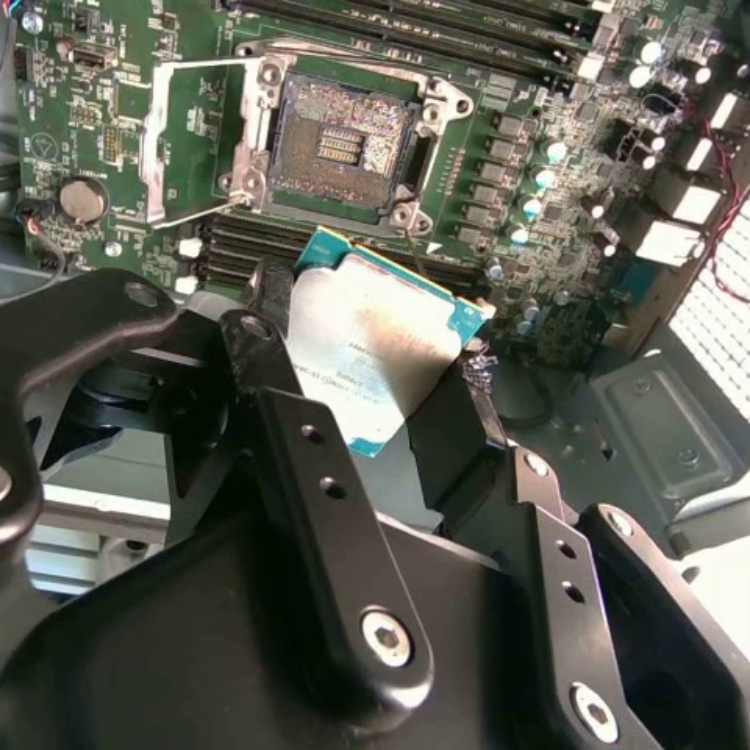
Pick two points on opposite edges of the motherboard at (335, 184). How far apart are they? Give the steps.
Actual size: about 29.0 cm
Edges: (24, 184), (649, 184)
Apparent size = 649 - 24 = 625 px
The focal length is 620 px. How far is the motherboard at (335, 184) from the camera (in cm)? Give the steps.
Depth = focal length * actual size / apparent size = 620 * 29.0 / 625 = 28.8 cm
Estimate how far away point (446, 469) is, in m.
0.13
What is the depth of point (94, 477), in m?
0.20
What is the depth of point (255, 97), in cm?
25.9
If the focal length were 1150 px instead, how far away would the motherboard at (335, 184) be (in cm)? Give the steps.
Depth = focal length * actual size / apparent size = 1150 * 29.0 / 625 = 53.4 cm
